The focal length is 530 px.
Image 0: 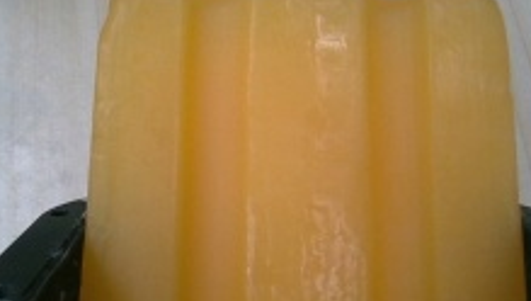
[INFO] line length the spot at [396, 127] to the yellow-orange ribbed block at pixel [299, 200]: 2 cm
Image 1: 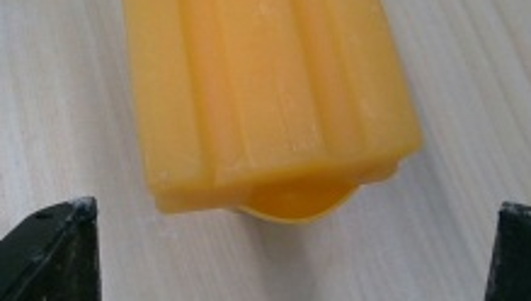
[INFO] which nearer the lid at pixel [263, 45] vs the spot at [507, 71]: the lid at pixel [263, 45]
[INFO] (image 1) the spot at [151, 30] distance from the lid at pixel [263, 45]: 3 cm
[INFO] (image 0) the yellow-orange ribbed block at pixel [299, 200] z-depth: 8 cm
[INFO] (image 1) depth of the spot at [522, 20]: 26 cm
